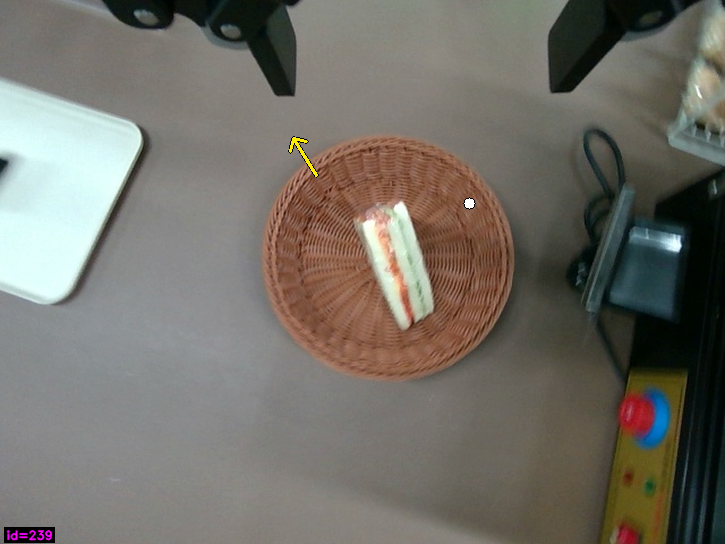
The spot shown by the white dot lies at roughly 22 inches from the camera.
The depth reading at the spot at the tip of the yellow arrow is 24 inches.
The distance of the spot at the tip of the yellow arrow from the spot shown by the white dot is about 10 inches.
